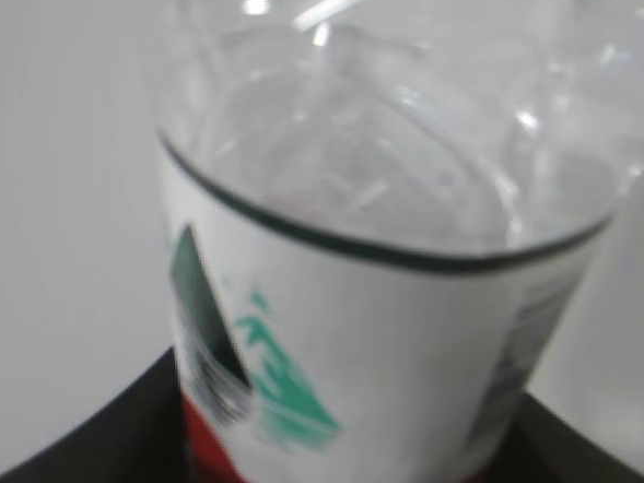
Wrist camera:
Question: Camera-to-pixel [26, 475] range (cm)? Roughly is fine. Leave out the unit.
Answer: 7

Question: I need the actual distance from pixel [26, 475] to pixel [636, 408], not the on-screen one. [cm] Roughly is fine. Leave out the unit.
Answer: 21

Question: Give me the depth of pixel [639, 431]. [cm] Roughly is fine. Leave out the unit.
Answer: 20

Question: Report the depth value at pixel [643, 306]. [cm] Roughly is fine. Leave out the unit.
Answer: 20

